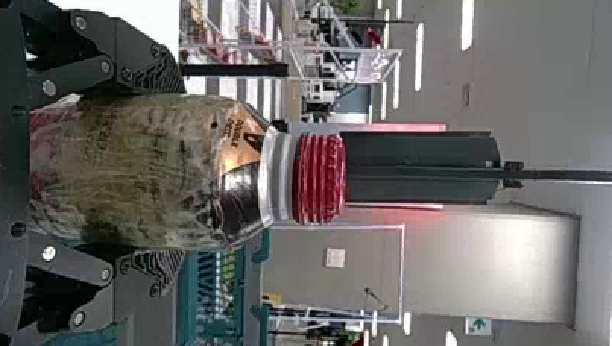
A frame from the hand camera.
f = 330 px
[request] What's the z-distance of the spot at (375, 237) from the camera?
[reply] The spot at (375, 237) sits about 227.1 cm away.
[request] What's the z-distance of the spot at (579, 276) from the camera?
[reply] The spot at (579, 276) sits about 210.3 cm away.
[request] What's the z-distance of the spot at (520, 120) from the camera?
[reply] The spot at (520, 120) sits about 290.8 cm away.
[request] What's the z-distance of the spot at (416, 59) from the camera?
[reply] The spot at (416, 59) sits about 564.7 cm away.
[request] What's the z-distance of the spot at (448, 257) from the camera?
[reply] The spot at (448, 257) sits about 222.3 cm away.
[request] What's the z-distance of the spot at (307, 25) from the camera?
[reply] The spot at (307, 25) sits about 172.8 cm away.
